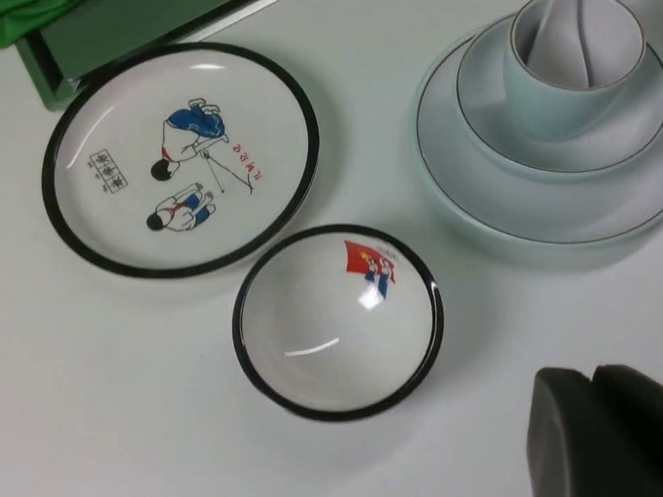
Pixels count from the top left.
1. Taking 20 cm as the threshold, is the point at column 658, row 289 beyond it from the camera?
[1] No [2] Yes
[2]
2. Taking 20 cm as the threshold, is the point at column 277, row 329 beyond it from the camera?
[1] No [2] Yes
[2]
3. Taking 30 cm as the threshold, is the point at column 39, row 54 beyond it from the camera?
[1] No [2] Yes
[2]
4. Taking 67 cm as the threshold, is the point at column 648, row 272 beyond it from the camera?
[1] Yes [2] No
[2]
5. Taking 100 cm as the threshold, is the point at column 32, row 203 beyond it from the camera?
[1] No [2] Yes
[1]
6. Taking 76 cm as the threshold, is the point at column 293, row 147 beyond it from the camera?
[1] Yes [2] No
[2]
